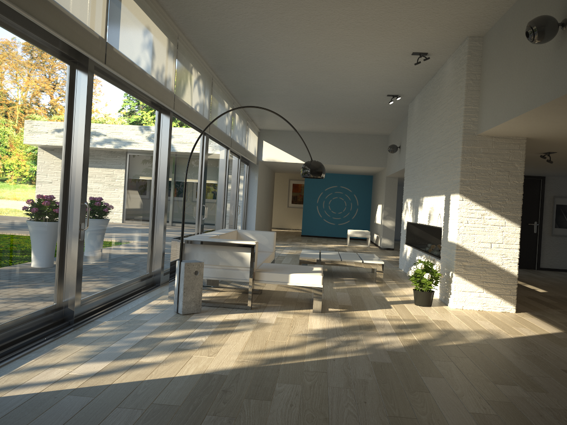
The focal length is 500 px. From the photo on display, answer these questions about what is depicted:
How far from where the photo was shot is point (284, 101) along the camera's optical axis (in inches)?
378

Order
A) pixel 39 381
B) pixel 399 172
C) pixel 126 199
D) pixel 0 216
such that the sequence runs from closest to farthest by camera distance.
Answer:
pixel 39 381
pixel 0 216
pixel 126 199
pixel 399 172

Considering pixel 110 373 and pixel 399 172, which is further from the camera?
pixel 399 172

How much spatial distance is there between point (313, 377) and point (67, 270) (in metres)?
2.20

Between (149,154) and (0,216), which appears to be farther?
(149,154)

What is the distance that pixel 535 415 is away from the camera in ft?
8.78

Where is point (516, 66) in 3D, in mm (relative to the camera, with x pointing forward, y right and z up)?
(4463, 2104, 1325)

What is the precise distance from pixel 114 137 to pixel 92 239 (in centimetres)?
100

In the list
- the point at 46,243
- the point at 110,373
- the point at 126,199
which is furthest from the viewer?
the point at 126,199

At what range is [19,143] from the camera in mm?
3333

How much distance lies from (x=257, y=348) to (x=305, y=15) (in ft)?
11.4

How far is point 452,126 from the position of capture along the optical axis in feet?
19.6

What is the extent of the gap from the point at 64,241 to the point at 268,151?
9.73 meters

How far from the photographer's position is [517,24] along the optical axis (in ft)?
14.7

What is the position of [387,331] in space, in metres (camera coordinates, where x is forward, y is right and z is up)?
(4.33, 0.90, -1.04)

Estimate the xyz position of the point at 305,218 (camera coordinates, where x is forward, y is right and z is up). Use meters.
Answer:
(16.81, 0.76, -0.20)

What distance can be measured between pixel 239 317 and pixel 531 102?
311 centimetres

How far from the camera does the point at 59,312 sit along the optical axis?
393 cm

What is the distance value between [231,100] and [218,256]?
5.09 metres

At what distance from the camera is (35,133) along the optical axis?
11.5ft

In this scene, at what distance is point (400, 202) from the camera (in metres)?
17.6

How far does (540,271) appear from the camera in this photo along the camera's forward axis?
10116 mm

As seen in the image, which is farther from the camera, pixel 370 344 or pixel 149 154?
pixel 149 154
